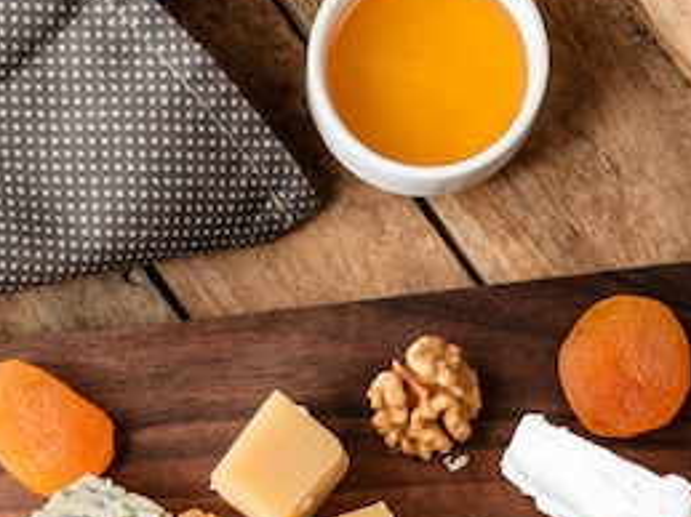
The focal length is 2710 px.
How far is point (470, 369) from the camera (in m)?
0.731
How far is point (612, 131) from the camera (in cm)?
75.4
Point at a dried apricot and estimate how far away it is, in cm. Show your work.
Location: (625, 366)
Edge pixels: (606, 438), (644, 297)
Span in the image = sqrt((644 - 606)^2 + (438 - 297)^2) = 146 px
Physical span ≈ 3.9 cm
Distance from the camera = focal length * physical span / span in the image = 2710 * 3.9 / 146 = 72.4 cm
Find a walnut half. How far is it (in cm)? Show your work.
Location: (425, 398)
Edge pixels: (401, 451), (452, 342)
Span in the image = sqrt((452 - 401)^2 + (451 - 342)^2) = 120 px
Physical span ≈ 3.2 cm
Distance from the camera = focal length * physical span / span in the image = 2710 * 3.2 / 120 = 72.3 cm
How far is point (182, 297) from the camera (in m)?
0.756
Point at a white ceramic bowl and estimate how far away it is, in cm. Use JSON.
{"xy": [412, 171], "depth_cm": 73.2}
